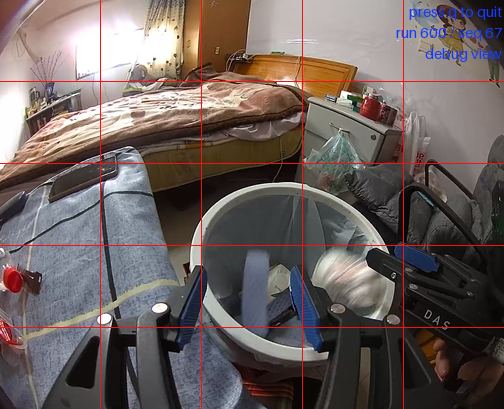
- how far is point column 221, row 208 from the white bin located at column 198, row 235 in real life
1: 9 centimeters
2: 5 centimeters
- 2
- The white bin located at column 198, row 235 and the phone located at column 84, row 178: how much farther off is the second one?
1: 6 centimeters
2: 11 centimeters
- 1
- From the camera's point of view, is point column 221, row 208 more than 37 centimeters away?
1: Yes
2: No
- 2
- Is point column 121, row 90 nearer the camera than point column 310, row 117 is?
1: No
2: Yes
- 1
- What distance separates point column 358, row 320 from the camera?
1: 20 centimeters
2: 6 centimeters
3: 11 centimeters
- 2
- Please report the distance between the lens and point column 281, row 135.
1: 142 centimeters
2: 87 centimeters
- 2
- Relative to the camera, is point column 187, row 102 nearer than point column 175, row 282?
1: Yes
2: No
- 2
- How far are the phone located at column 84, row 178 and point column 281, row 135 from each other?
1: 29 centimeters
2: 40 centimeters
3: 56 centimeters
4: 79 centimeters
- 4
